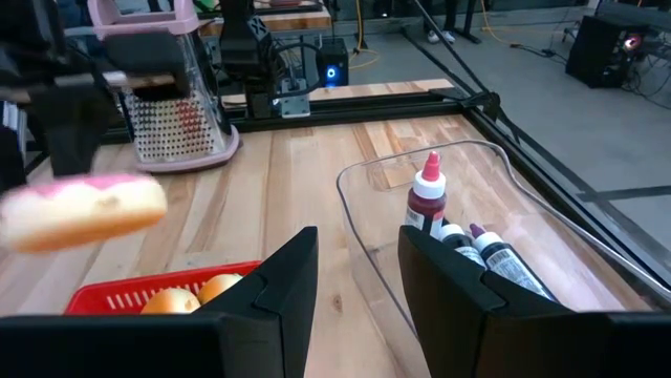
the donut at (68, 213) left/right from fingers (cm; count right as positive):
-14
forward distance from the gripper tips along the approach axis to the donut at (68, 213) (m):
0.06
